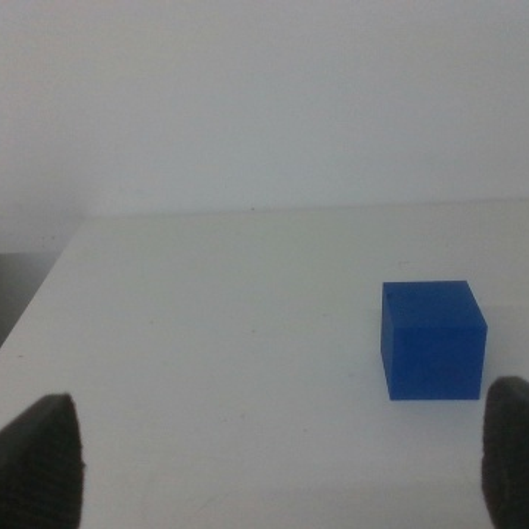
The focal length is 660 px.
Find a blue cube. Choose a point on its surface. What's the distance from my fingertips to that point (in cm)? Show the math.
Where the fingertips would meet: at (287, 438), depth: about 11.9 cm
Blue cube: at (432, 340), depth: about 36.6 cm
Ahead = object depth - fingertip depth = 36.6 - 11.9 = 24.7 cm
Right of the fingertips: about 8.8 cm
Down from the fingertips: about 1.0 cm
Distance = sqrt(ahead^2 + right^2 + down^2) = sqrt(24.7^2 + 8.8^2 + 1.0^2) = 26.2 cm
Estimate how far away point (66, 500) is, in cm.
11.0
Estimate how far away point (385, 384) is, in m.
0.402
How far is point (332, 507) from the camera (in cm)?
32.1
